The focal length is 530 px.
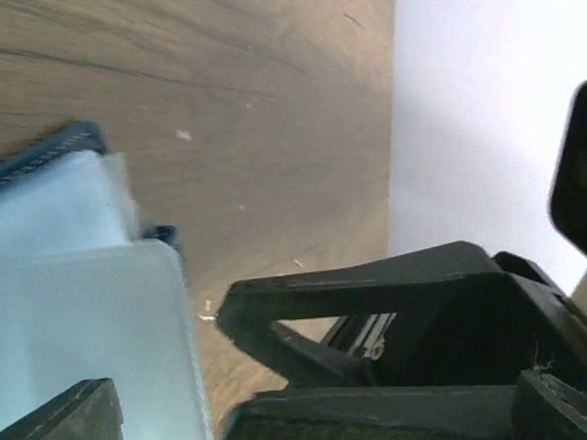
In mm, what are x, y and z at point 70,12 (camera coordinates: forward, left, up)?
(145, 61, 57)

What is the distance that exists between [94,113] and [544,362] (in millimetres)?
141

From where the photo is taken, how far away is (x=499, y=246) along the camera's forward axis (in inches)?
25.93

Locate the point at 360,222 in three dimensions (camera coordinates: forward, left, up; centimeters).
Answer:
(51.4, -6.6, -0.2)

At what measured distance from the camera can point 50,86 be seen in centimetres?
14.0

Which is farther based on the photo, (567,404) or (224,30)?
(224,30)

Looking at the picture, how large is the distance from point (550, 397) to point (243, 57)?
8.17 inches

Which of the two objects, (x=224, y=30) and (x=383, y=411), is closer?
(x=383, y=411)

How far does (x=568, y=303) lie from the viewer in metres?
0.146

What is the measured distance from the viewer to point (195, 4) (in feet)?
0.671

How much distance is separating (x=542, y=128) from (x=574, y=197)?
1.862 feet

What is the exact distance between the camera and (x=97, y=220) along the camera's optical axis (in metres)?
0.140

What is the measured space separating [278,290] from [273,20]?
18.9 centimetres

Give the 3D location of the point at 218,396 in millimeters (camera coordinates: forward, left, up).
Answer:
(245, 35, -82)

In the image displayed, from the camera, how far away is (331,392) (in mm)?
101

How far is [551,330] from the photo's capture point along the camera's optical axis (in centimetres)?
12.7

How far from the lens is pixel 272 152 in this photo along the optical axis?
28.7 centimetres

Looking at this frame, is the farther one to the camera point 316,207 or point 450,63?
point 450,63

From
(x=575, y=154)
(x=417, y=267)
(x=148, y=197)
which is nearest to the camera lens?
(x=575, y=154)

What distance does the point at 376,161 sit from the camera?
22.42 inches

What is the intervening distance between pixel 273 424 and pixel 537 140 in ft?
2.057

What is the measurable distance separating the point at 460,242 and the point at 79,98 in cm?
11.9

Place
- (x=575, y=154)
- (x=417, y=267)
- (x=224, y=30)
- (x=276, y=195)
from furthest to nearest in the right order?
(x=276, y=195), (x=224, y=30), (x=417, y=267), (x=575, y=154)
